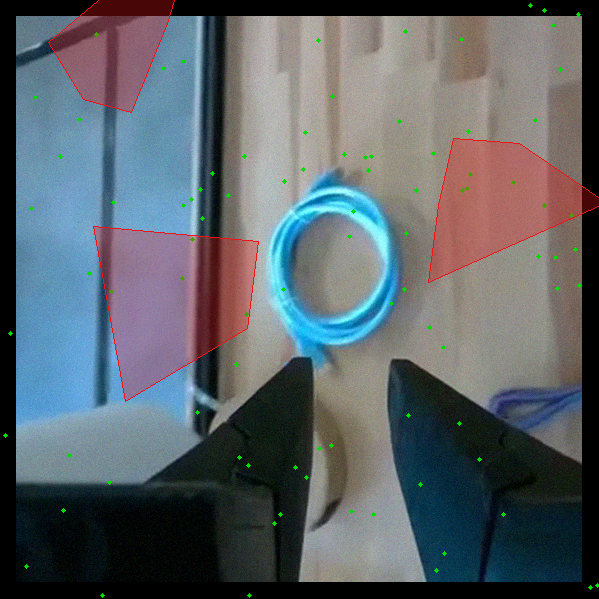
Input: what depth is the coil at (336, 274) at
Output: 475mm
